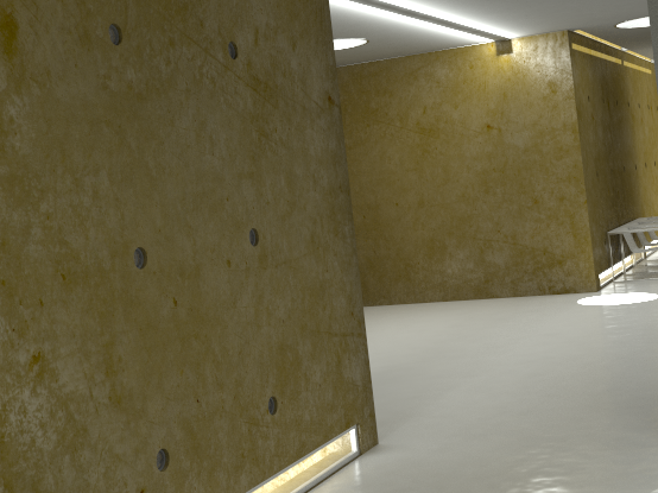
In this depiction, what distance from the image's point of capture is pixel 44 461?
414 centimetres

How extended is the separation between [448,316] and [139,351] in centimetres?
807

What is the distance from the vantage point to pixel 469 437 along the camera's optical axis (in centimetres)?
671

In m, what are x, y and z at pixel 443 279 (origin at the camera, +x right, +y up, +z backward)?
(1.52, -0.44, -13.90)

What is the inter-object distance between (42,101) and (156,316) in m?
1.12

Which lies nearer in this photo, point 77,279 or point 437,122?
point 77,279

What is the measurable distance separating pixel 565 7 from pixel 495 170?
2.93 metres

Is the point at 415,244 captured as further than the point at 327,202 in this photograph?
Yes

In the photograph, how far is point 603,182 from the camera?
14.0m

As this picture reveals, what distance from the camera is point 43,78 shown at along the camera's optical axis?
426 cm

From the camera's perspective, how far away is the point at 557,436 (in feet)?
21.2

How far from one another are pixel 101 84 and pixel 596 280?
378 inches

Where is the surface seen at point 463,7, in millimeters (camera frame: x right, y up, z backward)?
(1339, 2374, -10293)

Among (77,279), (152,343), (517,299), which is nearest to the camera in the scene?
(77,279)

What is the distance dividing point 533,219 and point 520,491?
8.12m

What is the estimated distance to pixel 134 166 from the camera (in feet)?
15.6

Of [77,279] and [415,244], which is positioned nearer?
[77,279]

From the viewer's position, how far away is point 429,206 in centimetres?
1389

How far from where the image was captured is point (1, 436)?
3952 millimetres

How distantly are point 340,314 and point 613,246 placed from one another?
860cm

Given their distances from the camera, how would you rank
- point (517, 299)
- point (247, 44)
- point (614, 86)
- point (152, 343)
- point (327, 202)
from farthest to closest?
point (614, 86), point (517, 299), point (327, 202), point (247, 44), point (152, 343)

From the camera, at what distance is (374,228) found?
562 inches

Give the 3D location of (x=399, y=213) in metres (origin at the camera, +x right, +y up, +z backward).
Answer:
(0.95, 0.45, -14.08)
